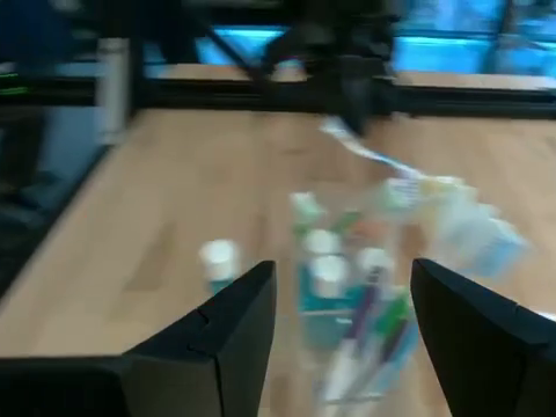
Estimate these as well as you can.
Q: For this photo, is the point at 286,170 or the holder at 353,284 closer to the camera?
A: The holder at 353,284.
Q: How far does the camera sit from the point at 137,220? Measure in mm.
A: Approximately 426 mm.
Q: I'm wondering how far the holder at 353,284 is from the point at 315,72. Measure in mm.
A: Approximately 209 mm.
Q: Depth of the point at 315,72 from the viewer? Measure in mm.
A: Approximately 351 mm.
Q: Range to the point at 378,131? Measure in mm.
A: Approximately 556 mm.
